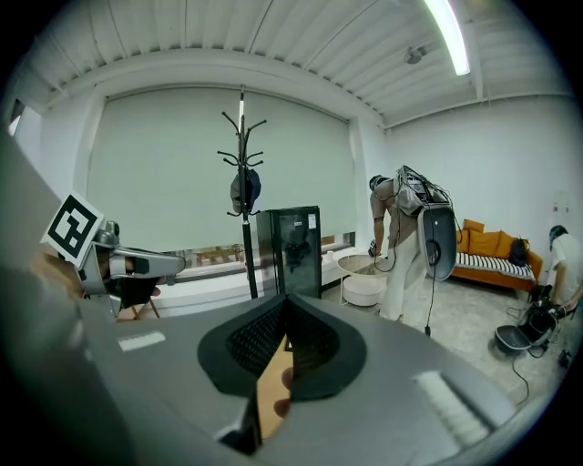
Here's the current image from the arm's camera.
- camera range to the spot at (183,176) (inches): 39.8
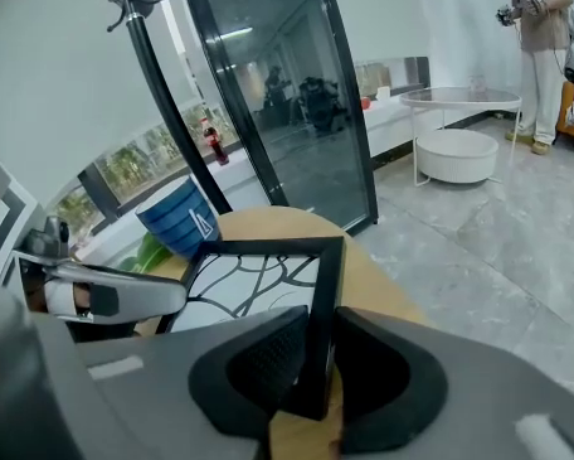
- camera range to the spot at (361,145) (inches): 21.0
